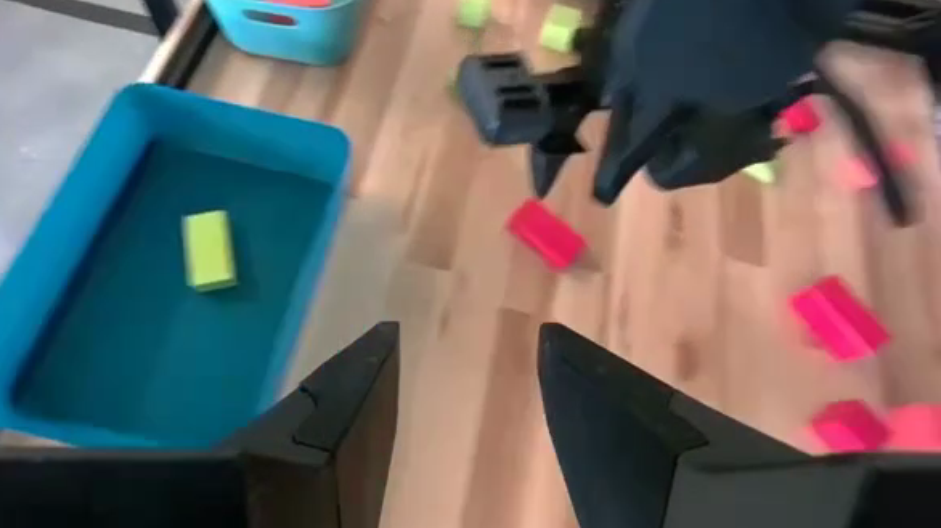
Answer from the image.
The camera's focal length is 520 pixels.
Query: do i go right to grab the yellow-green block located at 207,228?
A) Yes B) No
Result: B
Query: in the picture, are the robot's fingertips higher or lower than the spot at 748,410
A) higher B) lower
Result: A
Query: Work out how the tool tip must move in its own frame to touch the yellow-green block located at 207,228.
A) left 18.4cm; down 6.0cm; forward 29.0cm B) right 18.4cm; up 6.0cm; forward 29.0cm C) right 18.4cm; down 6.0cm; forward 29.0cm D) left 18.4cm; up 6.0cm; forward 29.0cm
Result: A
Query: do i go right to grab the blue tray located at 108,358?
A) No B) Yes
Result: A
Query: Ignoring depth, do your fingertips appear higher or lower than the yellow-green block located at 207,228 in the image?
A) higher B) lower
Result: B
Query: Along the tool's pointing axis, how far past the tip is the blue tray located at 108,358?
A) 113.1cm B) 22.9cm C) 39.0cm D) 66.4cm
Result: B
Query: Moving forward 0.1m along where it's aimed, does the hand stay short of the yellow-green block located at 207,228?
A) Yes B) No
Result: A
